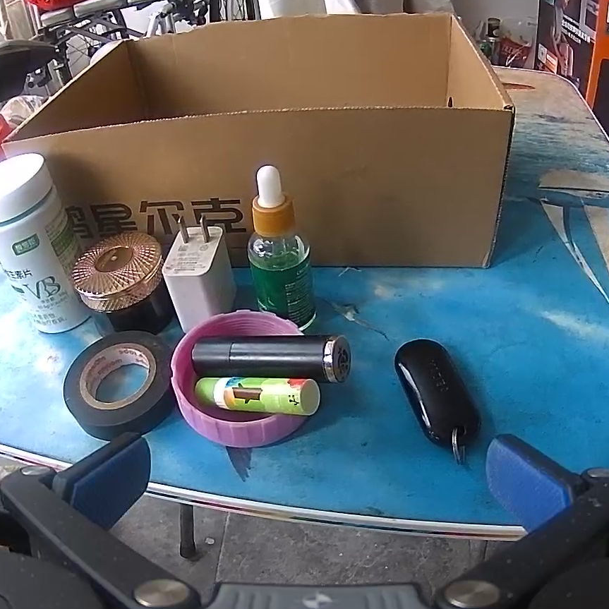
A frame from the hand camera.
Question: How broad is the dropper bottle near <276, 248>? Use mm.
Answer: Approx. 33 millimeters

